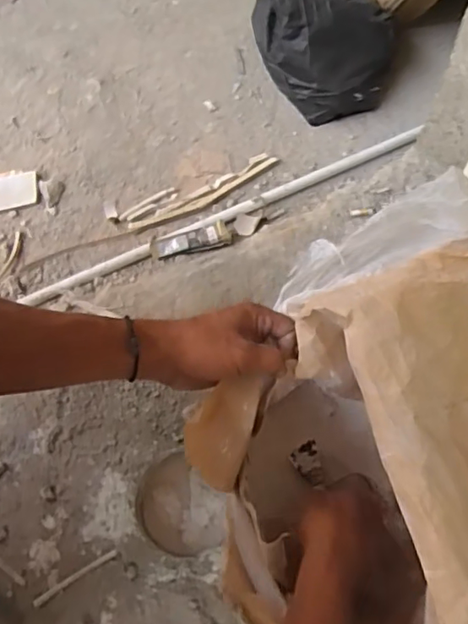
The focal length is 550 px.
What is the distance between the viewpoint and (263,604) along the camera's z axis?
48.3 centimetres

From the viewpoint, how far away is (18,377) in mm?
418

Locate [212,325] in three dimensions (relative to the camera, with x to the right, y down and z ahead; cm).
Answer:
(-1.8, 0.9, 47.5)

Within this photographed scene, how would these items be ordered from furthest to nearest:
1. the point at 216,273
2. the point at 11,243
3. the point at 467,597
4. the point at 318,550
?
the point at 11,243 → the point at 216,273 → the point at 318,550 → the point at 467,597

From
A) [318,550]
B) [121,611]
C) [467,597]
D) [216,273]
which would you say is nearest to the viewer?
[467,597]

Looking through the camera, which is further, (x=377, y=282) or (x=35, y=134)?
(x=35, y=134)

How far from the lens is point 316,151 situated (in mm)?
857

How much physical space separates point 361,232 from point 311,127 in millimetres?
437

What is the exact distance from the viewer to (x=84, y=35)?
978mm

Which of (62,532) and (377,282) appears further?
(62,532)

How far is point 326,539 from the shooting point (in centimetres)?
47.9

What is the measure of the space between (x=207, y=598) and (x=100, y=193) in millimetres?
566

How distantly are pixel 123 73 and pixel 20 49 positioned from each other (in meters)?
0.221

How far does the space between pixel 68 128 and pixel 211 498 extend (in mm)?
623

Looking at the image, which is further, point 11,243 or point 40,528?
point 11,243

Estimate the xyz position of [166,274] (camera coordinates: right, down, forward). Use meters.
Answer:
(-0.095, -0.057, 0.776)

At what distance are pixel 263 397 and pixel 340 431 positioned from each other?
166mm

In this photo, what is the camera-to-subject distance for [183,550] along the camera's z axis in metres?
0.594

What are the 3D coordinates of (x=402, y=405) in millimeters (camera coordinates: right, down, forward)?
(129, 69, 430)

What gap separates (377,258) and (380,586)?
33.0 centimetres

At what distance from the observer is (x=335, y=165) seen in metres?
0.830

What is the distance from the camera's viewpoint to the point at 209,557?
63.7 centimetres

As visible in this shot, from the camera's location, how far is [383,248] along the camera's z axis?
0.528m
